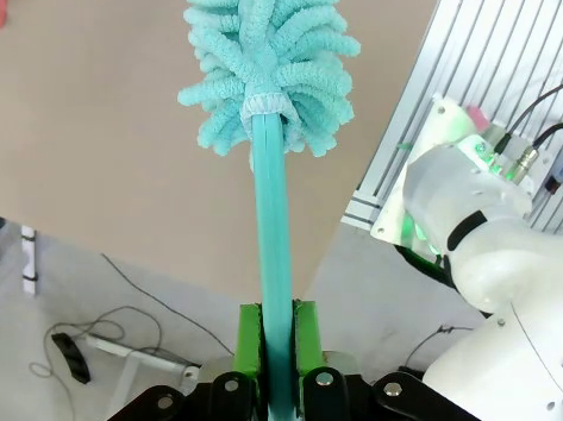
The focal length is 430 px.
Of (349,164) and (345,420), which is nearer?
(345,420)

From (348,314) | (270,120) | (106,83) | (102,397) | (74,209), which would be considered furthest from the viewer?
(102,397)

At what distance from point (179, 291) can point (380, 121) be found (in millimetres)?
1432

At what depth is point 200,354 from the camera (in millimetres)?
1894

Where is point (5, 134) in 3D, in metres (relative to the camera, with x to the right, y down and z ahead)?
(-0.347, -0.096, 0.463)

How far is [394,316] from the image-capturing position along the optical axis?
1733mm

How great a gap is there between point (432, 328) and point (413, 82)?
1458mm

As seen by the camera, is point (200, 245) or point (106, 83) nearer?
point (106, 83)

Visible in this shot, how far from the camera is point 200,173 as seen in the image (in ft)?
1.60

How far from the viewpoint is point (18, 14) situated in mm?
391

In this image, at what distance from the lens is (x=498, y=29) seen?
525 mm

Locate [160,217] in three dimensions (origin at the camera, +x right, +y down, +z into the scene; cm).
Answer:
(-14.9, 0.8, 51.8)

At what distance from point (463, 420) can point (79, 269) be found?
6.076ft

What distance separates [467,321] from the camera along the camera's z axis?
1.74m

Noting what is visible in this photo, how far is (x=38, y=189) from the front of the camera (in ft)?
1.64

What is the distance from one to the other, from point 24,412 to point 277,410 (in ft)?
10.15

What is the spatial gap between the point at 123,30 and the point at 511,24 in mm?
516

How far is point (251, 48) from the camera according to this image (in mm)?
127

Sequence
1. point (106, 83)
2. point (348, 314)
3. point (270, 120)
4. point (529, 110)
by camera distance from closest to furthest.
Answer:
1. point (270, 120)
2. point (106, 83)
3. point (529, 110)
4. point (348, 314)

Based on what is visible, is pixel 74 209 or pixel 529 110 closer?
pixel 74 209

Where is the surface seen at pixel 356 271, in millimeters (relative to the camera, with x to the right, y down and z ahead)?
(288, 234, 1629)

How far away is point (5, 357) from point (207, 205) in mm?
2339

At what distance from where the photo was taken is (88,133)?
464mm
